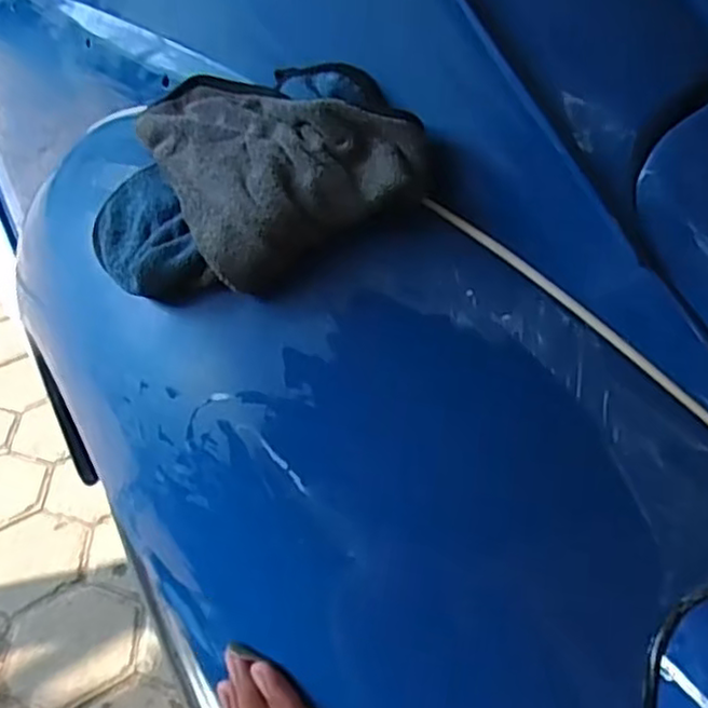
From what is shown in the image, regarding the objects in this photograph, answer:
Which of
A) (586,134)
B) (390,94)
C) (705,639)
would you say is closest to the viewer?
(705,639)

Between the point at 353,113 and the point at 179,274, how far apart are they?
0.453 feet

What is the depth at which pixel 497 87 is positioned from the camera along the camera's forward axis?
1.362ft

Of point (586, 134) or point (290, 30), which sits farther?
point (290, 30)

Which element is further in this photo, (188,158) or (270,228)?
(188,158)

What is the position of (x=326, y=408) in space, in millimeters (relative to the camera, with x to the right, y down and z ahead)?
(-15, 30, 398)

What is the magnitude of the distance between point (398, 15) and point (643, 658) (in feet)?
1.240

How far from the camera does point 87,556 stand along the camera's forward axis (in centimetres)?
121.8

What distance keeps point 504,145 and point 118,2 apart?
1.230 feet

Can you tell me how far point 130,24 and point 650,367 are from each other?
1.572 ft

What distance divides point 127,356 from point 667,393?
31.9cm

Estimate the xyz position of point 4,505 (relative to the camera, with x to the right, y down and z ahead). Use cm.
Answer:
(-62.5, 27.2, 131.0)

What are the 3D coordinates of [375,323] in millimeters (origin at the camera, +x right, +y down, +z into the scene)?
(12, -17, 409)

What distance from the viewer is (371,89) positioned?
0.460 m

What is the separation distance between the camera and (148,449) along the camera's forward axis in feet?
1.431

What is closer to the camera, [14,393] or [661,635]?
[661,635]

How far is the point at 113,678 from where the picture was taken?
41.24 inches

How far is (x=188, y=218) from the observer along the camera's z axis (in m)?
0.429

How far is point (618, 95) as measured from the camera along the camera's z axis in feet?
1.303

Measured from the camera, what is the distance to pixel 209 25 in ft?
1.739

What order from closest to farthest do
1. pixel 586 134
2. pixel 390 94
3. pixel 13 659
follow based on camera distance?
pixel 586 134 < pixel 390 94 < pixel 13 659

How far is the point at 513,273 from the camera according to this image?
1.422ft

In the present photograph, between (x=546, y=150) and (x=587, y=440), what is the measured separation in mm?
165
